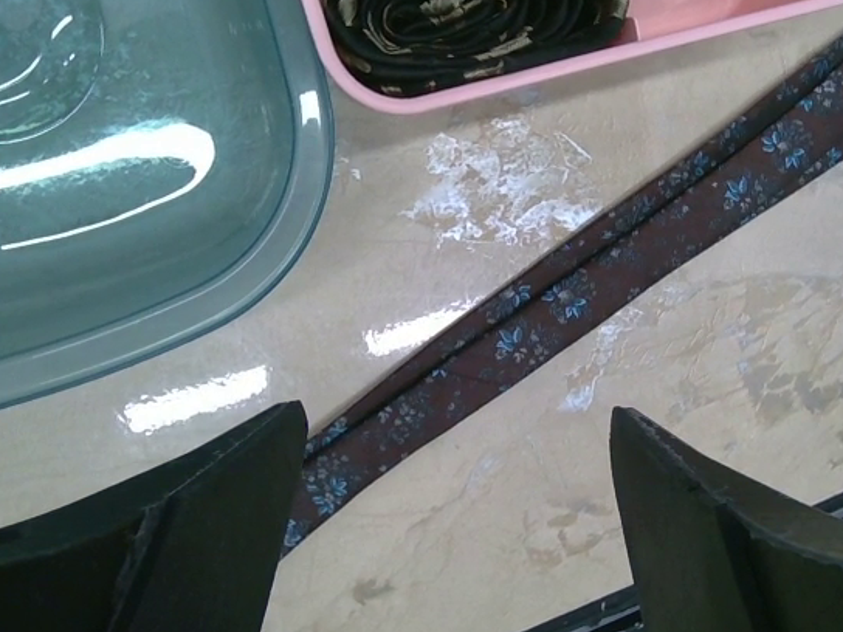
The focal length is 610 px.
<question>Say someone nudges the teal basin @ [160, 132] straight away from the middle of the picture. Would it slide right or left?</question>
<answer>left</answer>
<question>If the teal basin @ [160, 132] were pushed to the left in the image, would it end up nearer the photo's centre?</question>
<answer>no</answer>
